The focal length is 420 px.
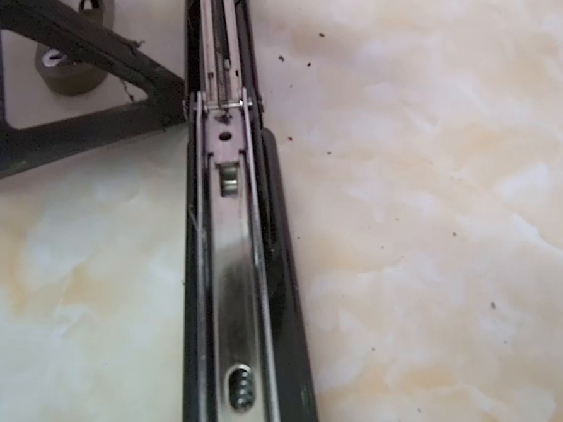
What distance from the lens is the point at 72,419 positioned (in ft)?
0.379

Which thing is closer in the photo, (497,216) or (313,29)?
(497,216)

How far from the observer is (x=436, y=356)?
0.118 meters

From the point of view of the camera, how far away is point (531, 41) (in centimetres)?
18.9

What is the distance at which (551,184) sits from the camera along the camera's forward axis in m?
0.148

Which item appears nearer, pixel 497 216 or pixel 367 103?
pixel 497 216

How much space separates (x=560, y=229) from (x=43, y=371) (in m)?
0.169

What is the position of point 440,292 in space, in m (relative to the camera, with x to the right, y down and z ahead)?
(0.050, 0.024, 0.129)

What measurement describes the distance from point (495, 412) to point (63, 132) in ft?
0.504

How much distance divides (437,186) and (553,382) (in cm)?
6.9

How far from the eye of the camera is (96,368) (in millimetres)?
122

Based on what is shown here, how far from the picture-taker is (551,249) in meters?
0.134

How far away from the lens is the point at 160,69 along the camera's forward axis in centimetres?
16.7

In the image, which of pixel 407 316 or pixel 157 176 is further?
pixel 157 176

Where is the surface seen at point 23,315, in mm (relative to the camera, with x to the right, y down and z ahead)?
(-79, 30, 133)

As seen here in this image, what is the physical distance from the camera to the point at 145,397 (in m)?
0.117

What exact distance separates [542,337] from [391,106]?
0.319ft
